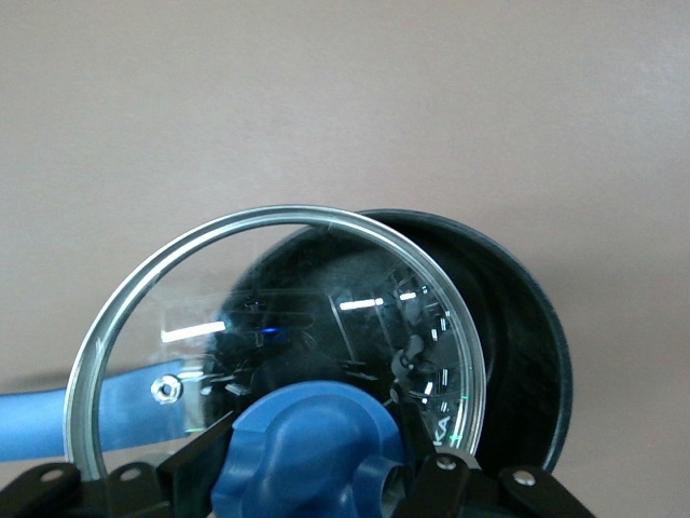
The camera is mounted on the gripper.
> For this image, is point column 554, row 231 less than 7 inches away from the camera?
no
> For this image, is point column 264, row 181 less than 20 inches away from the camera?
yes
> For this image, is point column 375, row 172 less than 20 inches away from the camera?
yes
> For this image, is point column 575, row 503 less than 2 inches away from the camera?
no
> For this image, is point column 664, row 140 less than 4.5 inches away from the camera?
no
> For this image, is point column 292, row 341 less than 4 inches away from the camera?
no
